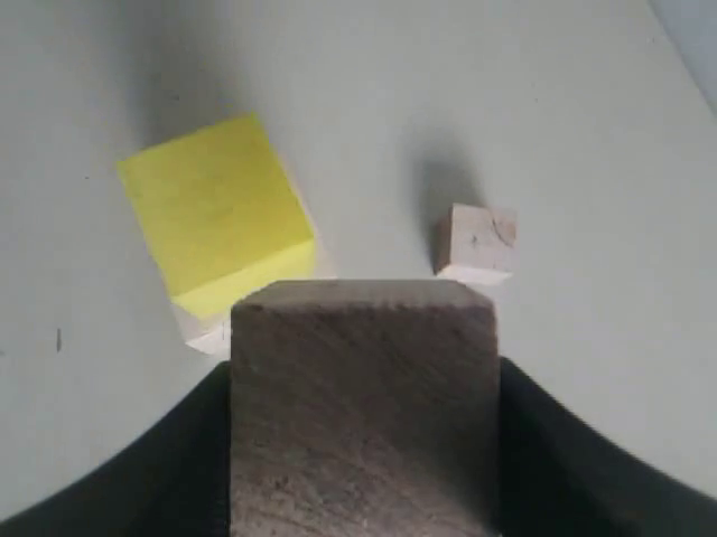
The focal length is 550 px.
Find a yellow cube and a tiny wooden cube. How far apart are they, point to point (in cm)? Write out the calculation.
Yellow cube: at (217, 207), depth ≈ 22.1 cm
Tiny wooden cube: at (476, 235), depth ≈ 33.6 cm
Difference in the image plane ≈ 12.9 cm
Depth difference = 33.6 - 22.1 = 11.5 cm
Straight-line distance = √(difference in the image plane² + depth difference²) = √(12.9² + 11.5²) = 17.3 cm
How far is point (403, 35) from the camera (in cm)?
41.3
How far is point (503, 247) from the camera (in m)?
0.336
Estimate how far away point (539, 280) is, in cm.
37.5
